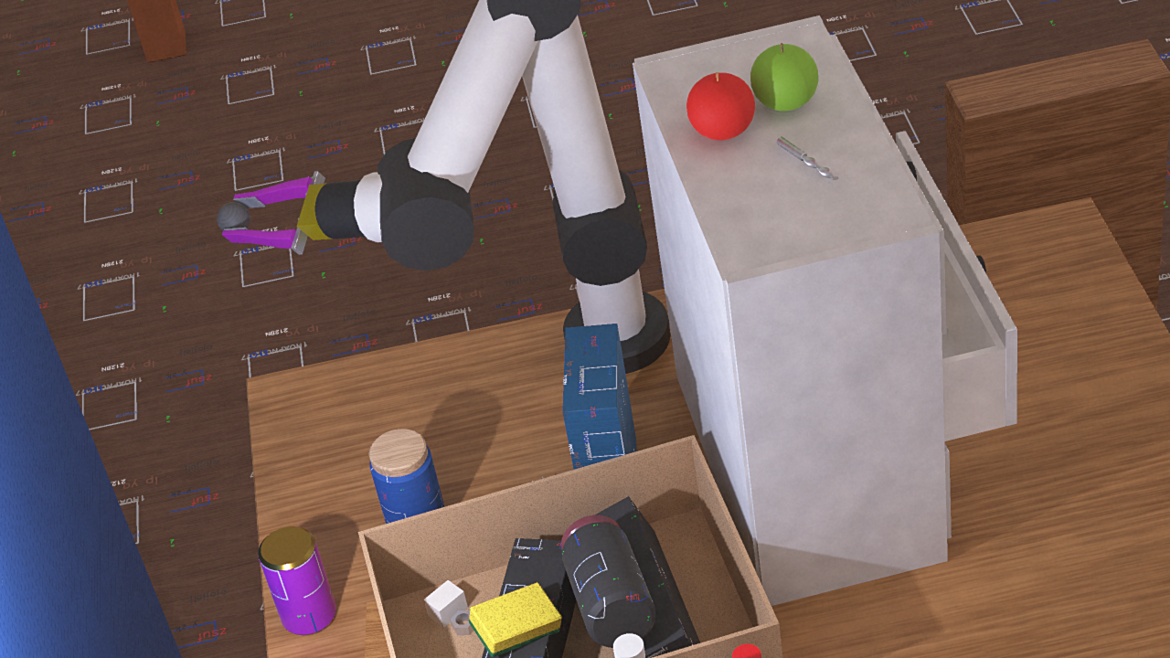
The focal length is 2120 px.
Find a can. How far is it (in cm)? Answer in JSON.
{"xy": [297, 580], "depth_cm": 239.5}
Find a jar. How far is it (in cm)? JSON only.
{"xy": [404, 475], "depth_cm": 246.2}
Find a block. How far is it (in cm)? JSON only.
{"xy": [445, 603], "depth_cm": 242.5}
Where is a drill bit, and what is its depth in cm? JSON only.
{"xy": [804, 157], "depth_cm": 219.6}
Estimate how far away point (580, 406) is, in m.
2.40
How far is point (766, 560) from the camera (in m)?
2.35
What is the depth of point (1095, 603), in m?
2.34
